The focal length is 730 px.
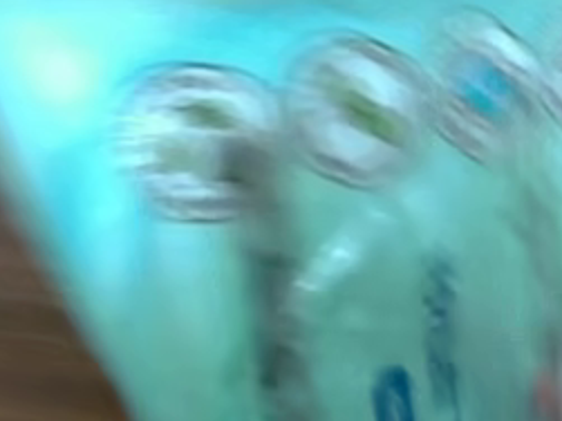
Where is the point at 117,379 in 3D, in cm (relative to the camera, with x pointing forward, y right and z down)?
(10.3, -2.2, 2.3)

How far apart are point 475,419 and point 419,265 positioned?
23mm

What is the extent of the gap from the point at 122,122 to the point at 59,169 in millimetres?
10

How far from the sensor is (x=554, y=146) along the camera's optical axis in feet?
0.332

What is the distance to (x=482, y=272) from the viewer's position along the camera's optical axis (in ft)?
0.319

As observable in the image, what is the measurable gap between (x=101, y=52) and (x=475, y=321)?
0.059m

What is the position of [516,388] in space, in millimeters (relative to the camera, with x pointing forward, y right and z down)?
(98, 33, 25)

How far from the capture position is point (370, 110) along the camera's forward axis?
9.4cm

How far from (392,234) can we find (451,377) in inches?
0.84

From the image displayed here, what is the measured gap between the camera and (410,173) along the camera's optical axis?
94 millimetres

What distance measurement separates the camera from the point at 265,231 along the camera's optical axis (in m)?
0.093

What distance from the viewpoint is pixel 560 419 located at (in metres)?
0.100

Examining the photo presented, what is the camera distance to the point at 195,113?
9.3 cm

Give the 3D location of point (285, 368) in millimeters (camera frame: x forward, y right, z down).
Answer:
(93, 1, 20)

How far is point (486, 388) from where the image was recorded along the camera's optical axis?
0.097m

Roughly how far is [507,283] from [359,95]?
0.033 meters

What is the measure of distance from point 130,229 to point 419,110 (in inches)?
1.56

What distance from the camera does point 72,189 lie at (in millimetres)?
96
